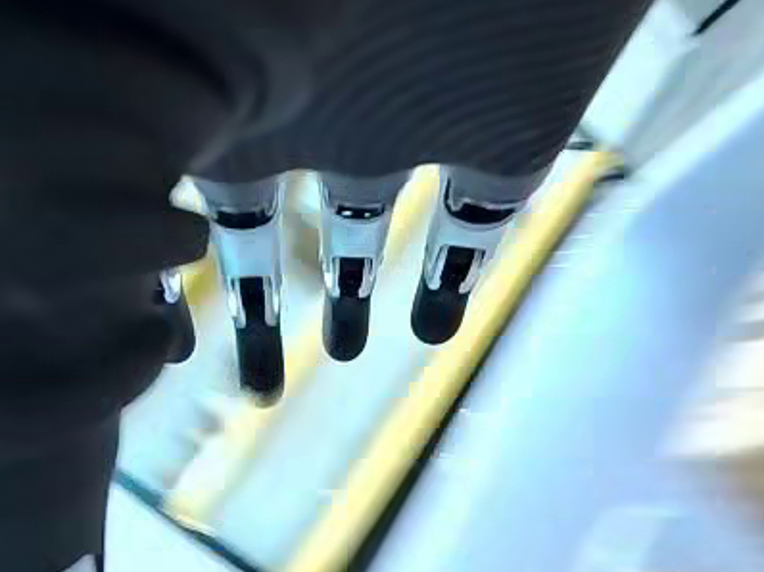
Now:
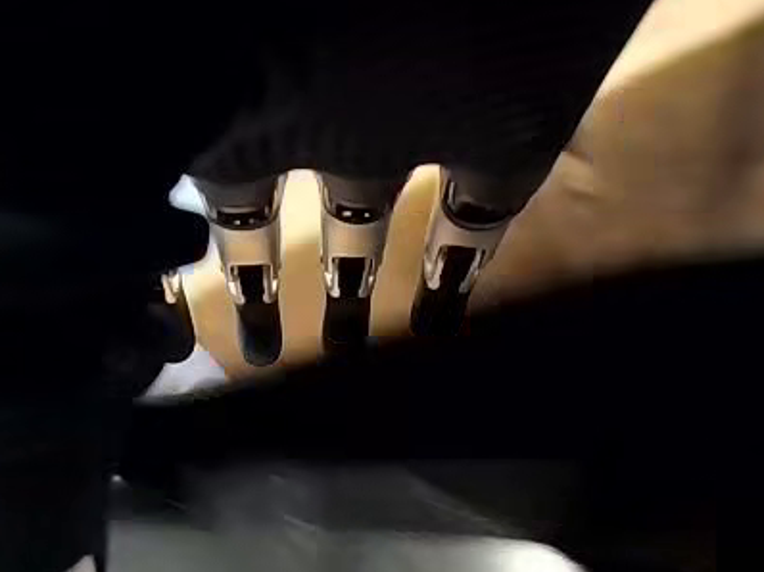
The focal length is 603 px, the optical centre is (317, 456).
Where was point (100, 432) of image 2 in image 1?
on the gripper
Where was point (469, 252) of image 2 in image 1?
on the gripper
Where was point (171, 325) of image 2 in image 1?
on the gripper
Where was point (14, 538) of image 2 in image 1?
on the gripper
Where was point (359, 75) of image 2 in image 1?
on the gripper
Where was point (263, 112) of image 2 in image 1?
on the gripper
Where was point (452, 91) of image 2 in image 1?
on the gripper
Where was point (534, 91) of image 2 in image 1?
on the gripper
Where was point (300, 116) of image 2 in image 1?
on the gripper
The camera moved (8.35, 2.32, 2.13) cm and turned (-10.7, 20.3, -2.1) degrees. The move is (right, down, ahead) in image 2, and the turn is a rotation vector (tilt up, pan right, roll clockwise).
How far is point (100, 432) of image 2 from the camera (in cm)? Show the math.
Same point in image 1: it moves with the camera, so can't triangulate
Depth by eye ~ 5.5 cm
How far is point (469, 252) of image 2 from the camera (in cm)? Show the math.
Same point in image 1: it moves with the camera, so can't triangulate
Depth by eye ~ 12.6 cm
